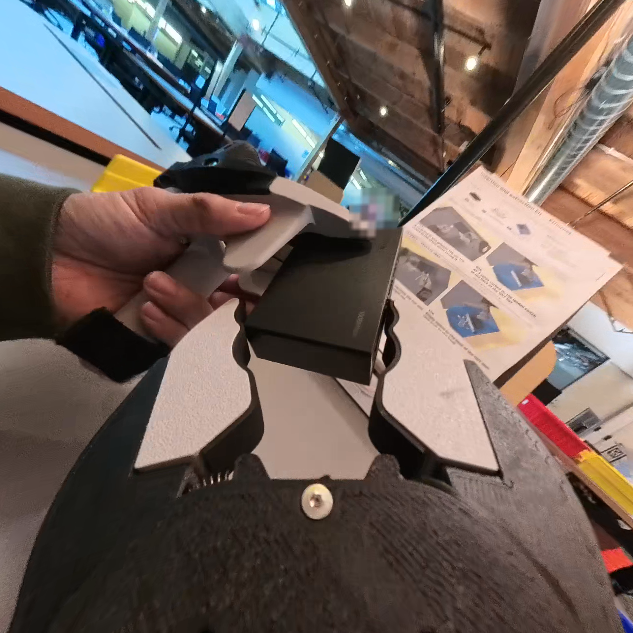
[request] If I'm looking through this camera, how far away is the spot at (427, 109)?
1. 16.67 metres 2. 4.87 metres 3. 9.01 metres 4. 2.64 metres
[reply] 2.
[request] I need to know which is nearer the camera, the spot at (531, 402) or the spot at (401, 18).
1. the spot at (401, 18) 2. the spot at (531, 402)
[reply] 2.
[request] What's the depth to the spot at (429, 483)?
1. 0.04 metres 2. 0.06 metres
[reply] 2.
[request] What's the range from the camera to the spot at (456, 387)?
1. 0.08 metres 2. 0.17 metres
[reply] 1.
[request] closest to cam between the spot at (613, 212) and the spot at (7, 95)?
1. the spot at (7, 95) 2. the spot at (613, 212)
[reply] 1.
